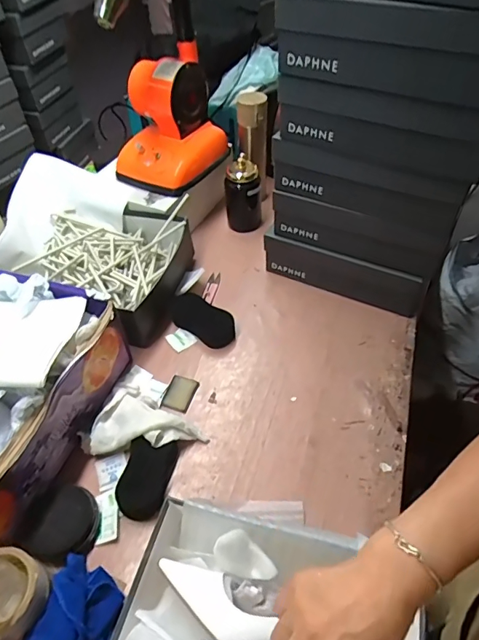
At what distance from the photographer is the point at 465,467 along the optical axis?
0.356 m

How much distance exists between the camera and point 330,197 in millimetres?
725

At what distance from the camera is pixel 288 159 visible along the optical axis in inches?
27.94

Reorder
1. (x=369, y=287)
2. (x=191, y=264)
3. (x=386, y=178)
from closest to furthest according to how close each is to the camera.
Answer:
(x=386, y=178)
(x=369, y=287)
(x=191, y=264)

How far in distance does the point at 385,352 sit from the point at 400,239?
191 millimetres

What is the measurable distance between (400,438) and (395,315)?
0.797 feet

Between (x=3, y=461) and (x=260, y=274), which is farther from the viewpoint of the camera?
(x=260, y=274)

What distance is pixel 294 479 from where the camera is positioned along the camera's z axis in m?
0.641

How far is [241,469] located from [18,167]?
2.705 feet

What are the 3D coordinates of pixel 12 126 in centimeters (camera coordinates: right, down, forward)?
(-49.1, -41.7, 96.6)

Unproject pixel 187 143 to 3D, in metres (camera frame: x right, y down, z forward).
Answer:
(-0.105, -0.357, 0.906)

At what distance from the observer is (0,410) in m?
0.564

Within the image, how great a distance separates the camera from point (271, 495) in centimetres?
62.9

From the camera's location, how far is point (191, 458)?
0.664 meters

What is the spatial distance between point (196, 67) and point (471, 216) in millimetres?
797

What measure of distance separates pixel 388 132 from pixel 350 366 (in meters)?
0.366

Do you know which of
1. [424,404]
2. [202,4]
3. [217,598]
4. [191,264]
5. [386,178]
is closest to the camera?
[217,598]

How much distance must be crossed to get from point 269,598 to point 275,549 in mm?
57

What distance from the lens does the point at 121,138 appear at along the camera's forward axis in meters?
1.257

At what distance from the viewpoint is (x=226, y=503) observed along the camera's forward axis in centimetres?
61.5

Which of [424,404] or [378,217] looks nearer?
[378,217]

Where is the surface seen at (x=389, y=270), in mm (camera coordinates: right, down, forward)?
(258, -86, 768)
